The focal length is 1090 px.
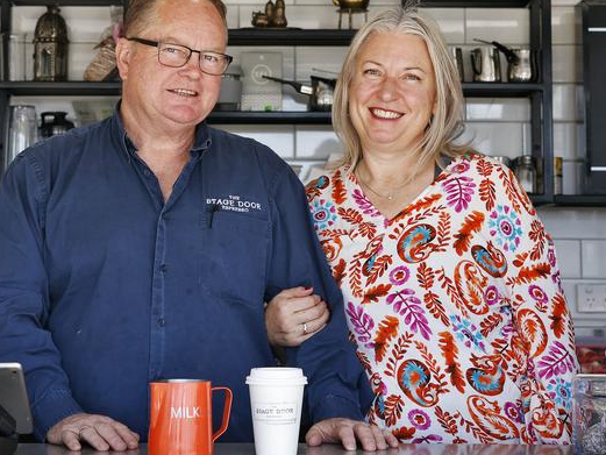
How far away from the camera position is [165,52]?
7.44 feet

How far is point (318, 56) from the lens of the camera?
14.4 feet

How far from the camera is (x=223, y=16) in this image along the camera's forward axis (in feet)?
7.76

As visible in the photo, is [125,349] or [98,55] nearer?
[125,349]

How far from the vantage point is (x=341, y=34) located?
4176mm

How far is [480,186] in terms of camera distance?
2.41 m

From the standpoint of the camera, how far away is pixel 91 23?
4.43 metres

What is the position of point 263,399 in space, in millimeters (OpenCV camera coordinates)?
(-62, 269, 1717)

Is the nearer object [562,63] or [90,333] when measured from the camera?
[90,333]

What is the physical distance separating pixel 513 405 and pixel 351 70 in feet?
2.80

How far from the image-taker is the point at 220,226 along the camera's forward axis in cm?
229

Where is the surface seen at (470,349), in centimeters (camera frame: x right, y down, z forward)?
(35, 26, 230)

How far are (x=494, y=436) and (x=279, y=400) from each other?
29.3 inches

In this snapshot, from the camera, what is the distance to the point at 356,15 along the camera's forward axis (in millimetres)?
4348

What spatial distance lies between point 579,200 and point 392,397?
6.83 ft

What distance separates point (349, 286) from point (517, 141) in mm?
2194

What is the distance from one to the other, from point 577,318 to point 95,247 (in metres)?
2.60

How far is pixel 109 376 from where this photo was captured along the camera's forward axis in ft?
7.15

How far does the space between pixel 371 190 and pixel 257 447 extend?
0.94 metres

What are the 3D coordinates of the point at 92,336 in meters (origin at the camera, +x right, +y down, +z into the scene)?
(-0.42, 0.22, 2.18)
